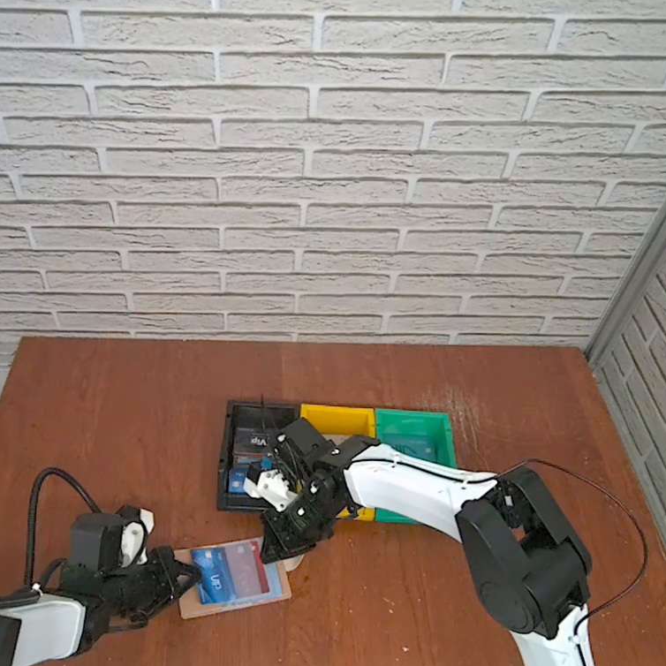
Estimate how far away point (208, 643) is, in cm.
88.5
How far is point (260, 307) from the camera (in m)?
1.213
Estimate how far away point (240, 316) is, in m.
1.232
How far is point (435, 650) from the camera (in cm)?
88.2
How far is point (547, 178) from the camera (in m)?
1.021
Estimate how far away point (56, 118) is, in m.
0.934
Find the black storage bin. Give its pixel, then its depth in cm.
(248, 427), 109.6 cm
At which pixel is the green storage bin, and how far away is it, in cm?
(423, 433), 118.6 cm
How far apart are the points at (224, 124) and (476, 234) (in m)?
0.467
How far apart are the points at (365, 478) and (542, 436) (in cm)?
56.9
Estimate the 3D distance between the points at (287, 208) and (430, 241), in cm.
25.7
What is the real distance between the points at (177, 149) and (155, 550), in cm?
59.7
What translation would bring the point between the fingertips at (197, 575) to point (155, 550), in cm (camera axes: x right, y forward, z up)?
-4.5, -8.9, 5.4
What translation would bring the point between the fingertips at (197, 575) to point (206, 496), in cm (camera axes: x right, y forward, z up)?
0.3, 11.0, 9.9
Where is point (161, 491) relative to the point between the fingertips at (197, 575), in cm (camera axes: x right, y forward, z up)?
-7.1, 11.8, 10.7
